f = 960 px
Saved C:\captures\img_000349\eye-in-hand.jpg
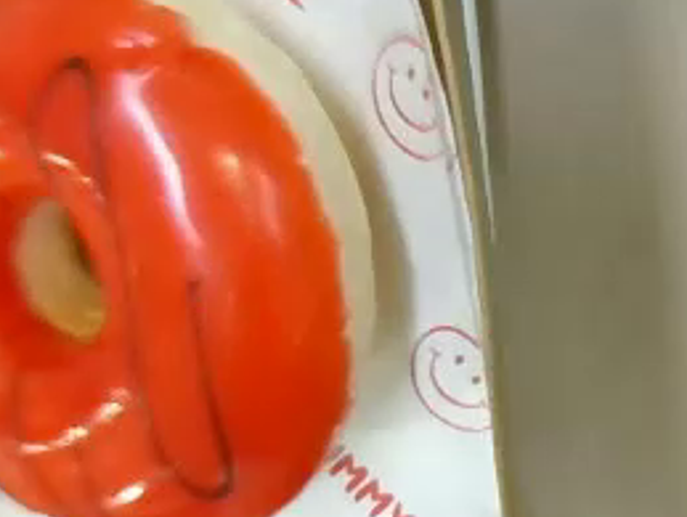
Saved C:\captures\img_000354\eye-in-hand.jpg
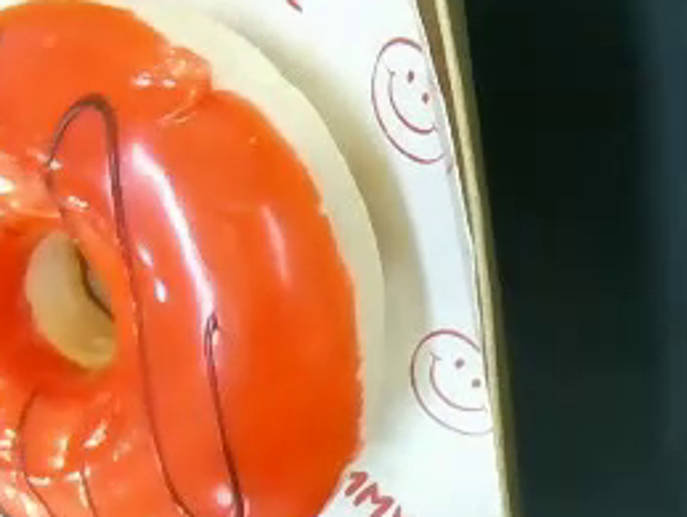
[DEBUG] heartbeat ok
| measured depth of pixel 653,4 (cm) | 16.9 |
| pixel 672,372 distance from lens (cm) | 18.3 |
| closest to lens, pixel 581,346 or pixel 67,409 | pixel 67,409 |
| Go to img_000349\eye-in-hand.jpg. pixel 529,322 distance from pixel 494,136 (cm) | 5.3 |
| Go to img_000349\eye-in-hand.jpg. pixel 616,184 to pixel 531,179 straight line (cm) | 2.4 |
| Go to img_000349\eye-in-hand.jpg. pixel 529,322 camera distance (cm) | 26.8 |
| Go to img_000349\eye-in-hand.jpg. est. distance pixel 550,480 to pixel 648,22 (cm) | 13.4 |
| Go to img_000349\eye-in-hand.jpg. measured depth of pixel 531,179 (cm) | 26.1 |
